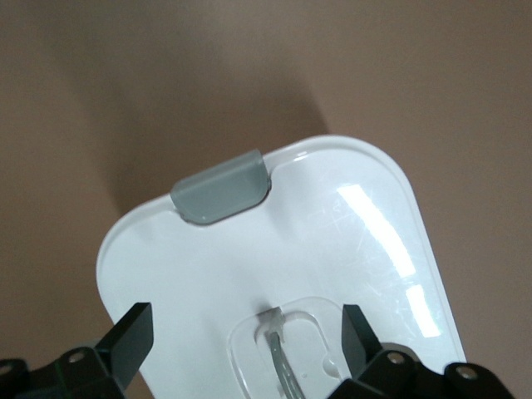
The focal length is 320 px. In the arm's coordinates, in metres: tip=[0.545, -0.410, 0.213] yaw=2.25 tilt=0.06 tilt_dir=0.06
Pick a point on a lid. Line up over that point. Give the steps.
Lid: at (327, 205)
Going straight down, the gripper lands at: (259, 265)
Error right in the picture ≈ 0.052 m
Error up in the picture ≈ 0.049 m
Picture right, in the arm's axes = (cos(yaw), sin(yaw)) = (cos(2.25), sin(2.25)) = (-0.628, 0.778)
Picture up, in the arm's axes = (-sin(yaw), cos(yaw)) = (-0.778, -0.628)
Move = error right × picture right + error up × picture up = 0.052 × (-0.628, 0.778) + 0.049 × (-0.778, -0.628) = (-0.071, 0.010) m
Target = tip + move = (0.545, -0.410) + (-0.071, 0.010) = (0.474, -0.400) m
Length of the move = √((-0.071)² + 0.010²) = 0.072 m
Lined up before moving (within 0.02 m)? 0.072 ≥ 0.02, so no
